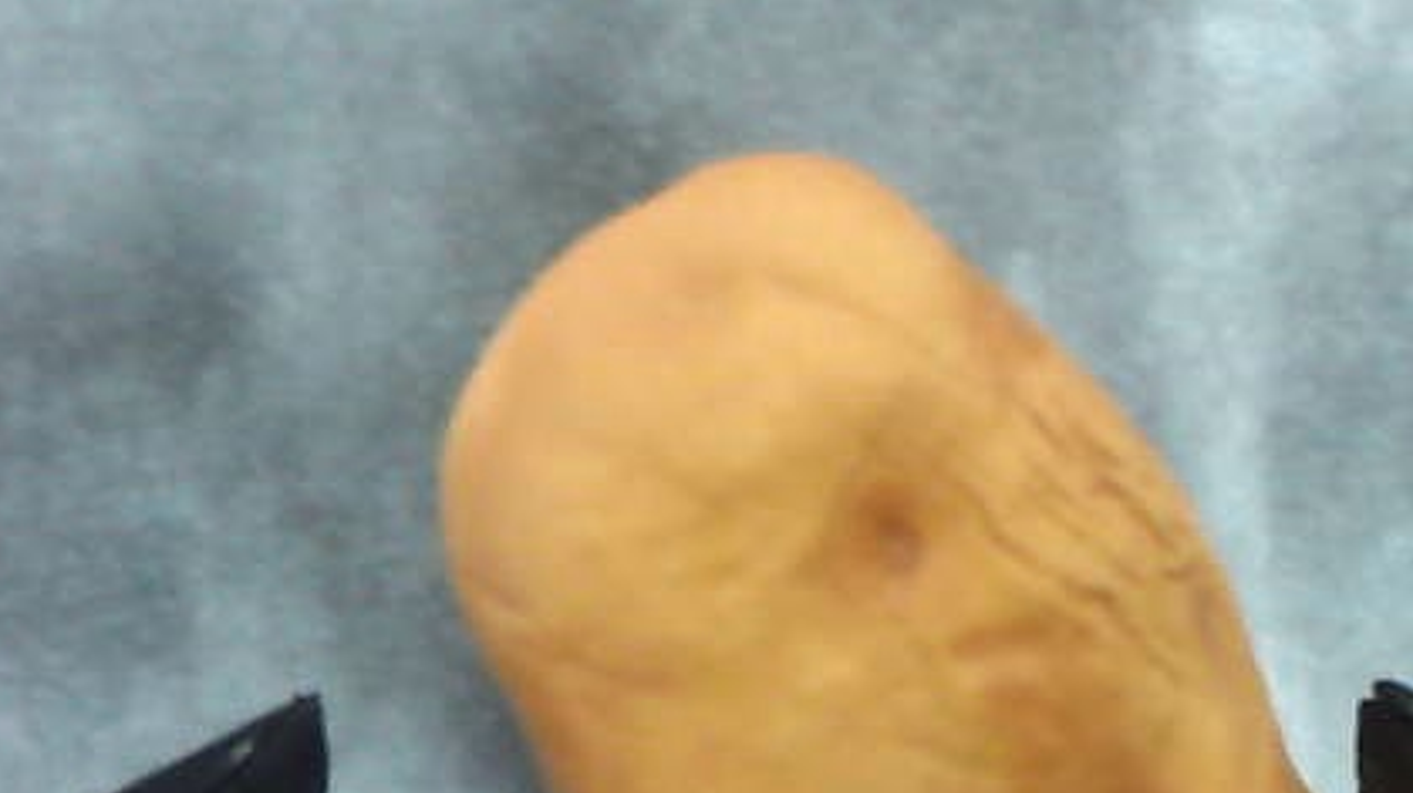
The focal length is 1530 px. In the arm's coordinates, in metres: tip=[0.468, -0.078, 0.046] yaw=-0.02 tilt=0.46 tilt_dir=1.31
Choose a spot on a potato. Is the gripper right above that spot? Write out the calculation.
Potato: pixel (891, 700)
Going straight down, the gripper lands at: (847, 740)
Offset right in the picture ≈ 0.001 m
Offset up in the picture ≈ 0.005 m
Picture right, in the arm's axes = (cos(yaw), sin(yaw)) = (cos(-0.02), sin(-0.02)) = (1.000, -0.020)
Picture up, in the arm's axes = (-sin(yaw), cos(yaw)) = (0.020, 1.000)
Move = offset right × picture right + offset up × picture up = 0.001 × (1.000, -0.020) + 0.005 × (0.020, 1.000) = (0.001, 0.005) m
New position = tip + move = (0.468, -0.078) + (0.001, 0.005) = (0.469, -0.073) m
Length of the move = √(0.001² + 0.005²) = 0.005 m
Lined up (within 0.02 m)? 0.005 < 0.02, so yes
